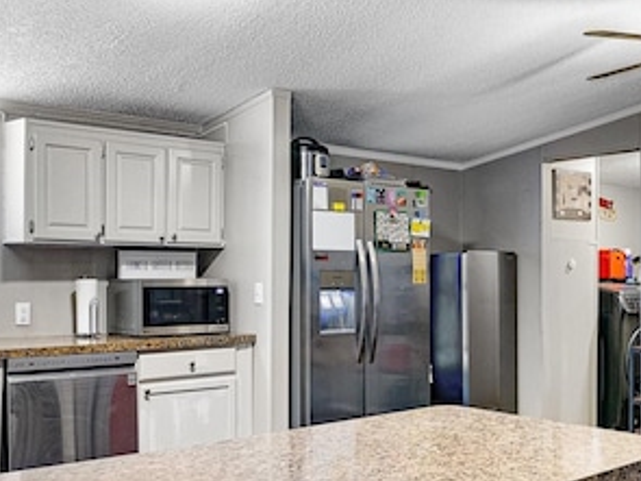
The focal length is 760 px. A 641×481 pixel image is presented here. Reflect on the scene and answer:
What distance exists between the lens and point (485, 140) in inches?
231

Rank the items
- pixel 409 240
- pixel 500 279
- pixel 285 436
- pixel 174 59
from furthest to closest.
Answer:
pixel 500 279 > pixel 409 240 > pixel 174 59 > pixel 285 436

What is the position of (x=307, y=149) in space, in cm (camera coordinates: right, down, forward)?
(-7, -53, 449)

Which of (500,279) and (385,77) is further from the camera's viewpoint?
(500,279)

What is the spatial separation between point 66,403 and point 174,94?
1753mm

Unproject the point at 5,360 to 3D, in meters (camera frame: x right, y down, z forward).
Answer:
(-1.44, 0.55, 3.51)

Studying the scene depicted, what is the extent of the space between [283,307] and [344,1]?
1.73 metres

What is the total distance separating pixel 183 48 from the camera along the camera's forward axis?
3.66m

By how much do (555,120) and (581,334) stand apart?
5.82 ft

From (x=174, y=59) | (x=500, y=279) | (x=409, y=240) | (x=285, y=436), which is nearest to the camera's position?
(x=285, y=436)

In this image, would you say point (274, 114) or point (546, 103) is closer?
point (274, 114)

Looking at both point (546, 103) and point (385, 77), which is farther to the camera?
point (546, 103)

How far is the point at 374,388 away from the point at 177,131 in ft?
6.63

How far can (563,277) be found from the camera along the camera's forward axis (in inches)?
234

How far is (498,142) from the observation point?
19.5 feet

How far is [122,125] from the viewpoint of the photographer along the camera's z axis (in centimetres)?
459

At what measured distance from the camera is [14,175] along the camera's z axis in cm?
410

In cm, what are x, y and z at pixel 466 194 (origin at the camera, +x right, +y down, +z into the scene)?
(127, -39, 656)

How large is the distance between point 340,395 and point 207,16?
2.22m

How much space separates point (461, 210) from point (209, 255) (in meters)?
2.60

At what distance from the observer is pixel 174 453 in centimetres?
146

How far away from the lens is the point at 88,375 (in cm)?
370

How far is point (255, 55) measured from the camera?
3790 mm
